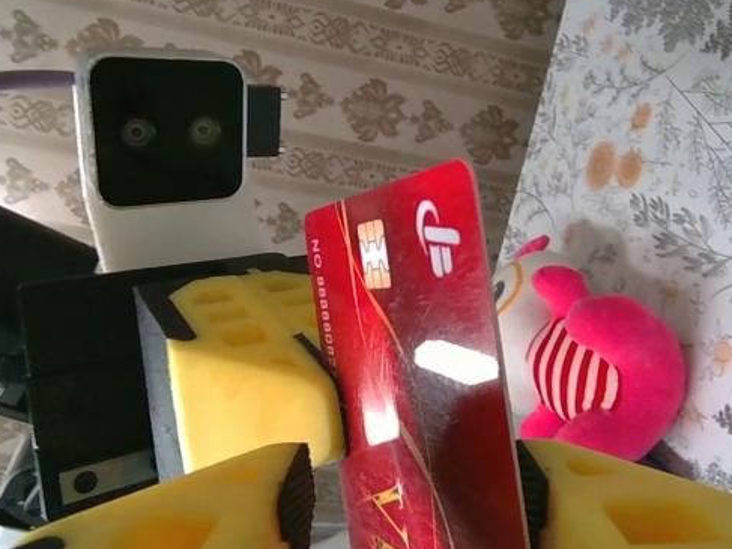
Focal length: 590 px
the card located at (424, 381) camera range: 86 millimetres
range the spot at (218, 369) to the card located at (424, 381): 47 millimetres
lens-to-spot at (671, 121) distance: 382 millimetres
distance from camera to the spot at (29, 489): 271 millimetres
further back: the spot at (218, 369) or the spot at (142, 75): the spot at (142, 75)
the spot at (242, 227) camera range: 189 millimetres
